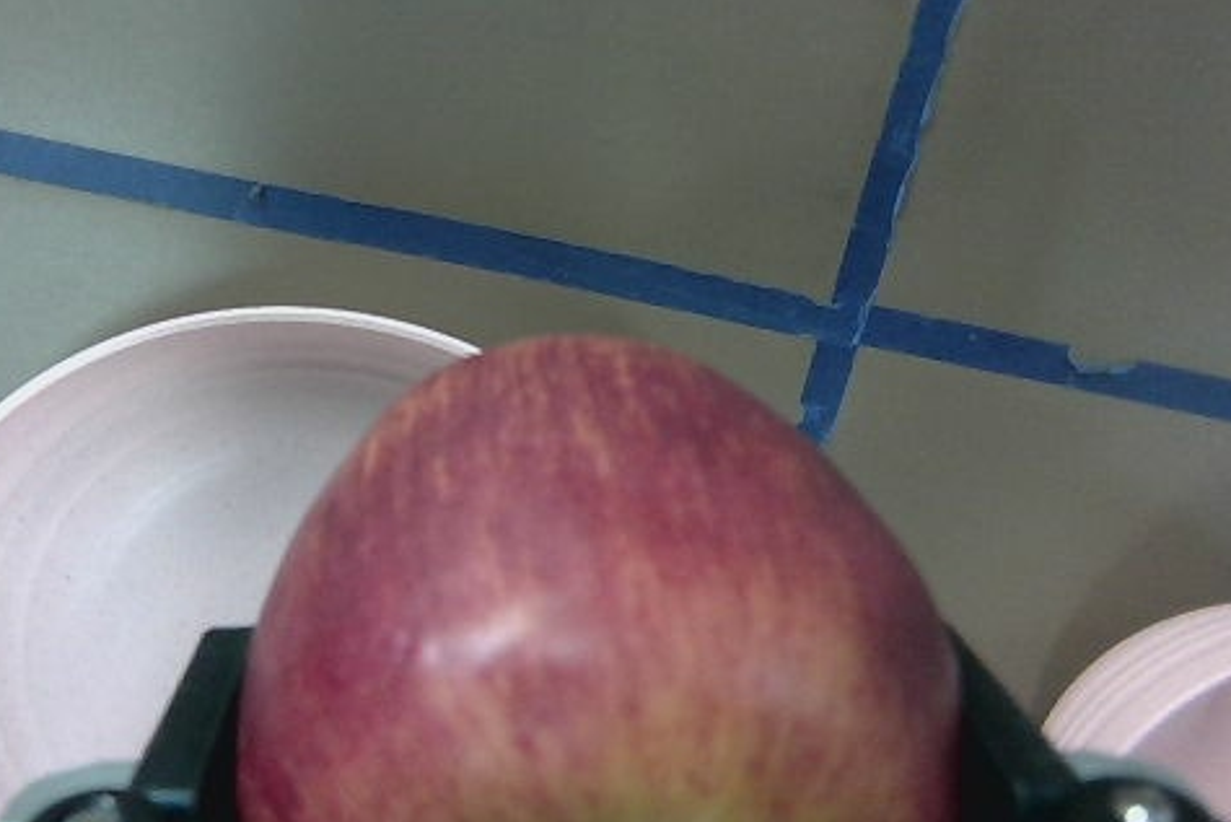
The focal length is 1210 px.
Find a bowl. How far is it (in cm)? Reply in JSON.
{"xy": [1185, 698], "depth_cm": 26.5}
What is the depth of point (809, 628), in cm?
10.4
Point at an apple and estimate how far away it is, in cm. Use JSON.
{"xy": [599, 706], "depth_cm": 9.8}
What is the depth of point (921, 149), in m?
0.272
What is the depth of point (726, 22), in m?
0.264
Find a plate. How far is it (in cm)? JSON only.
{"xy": [115, 517], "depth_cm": 28.8}
